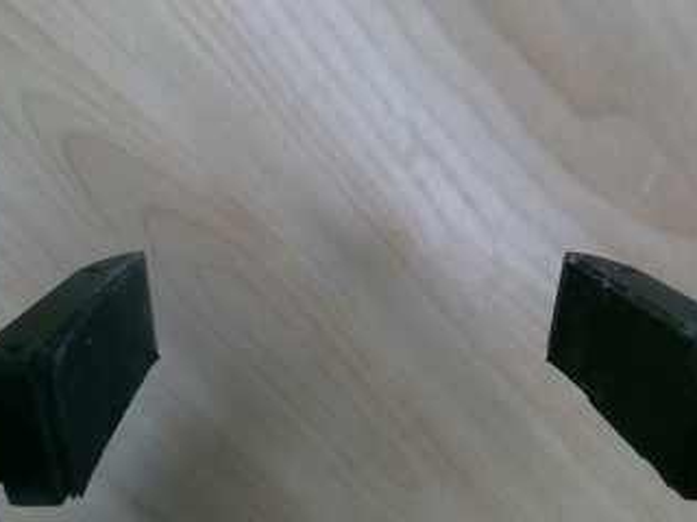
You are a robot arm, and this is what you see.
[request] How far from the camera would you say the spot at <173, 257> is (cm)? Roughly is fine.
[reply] About 14 cm from the camera.
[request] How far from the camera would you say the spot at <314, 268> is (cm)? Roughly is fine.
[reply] About 14 cm from the camera.
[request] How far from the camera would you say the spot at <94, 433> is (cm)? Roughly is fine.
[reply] About 7 cm from the camera.
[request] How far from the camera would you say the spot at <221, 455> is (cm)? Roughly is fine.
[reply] About 15 cm from the camera.
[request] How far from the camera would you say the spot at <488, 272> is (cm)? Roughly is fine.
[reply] About 15 cm from the camera.
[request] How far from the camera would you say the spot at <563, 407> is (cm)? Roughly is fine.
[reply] About 16 cm from the camera.
